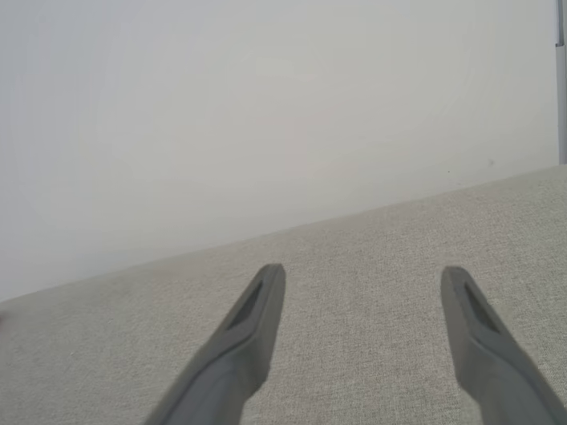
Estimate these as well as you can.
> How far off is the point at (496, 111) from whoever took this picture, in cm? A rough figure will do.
52 cm
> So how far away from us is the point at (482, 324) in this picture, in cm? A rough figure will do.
8 cm
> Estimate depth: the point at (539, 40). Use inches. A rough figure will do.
19 in
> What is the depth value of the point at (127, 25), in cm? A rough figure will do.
56 cm
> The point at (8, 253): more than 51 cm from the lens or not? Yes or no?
Yes
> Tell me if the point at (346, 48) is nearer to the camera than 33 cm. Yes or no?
No
